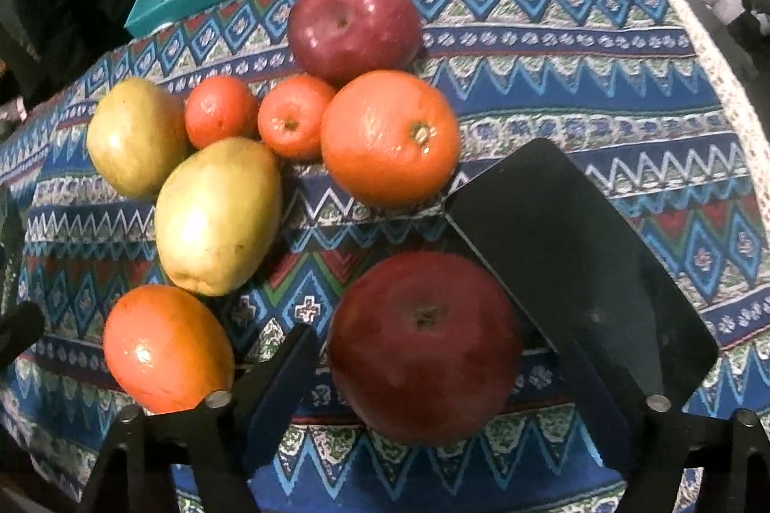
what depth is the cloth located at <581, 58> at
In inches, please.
Roughly 7.8 in.
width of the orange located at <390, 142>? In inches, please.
Around 2.3 in, I'd say.
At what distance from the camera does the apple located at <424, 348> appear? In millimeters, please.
95 mm or so.
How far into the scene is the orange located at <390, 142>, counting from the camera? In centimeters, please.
Roughly 13.0 cm.
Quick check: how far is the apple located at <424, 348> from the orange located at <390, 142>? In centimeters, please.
Straight line: 7.8 cm.
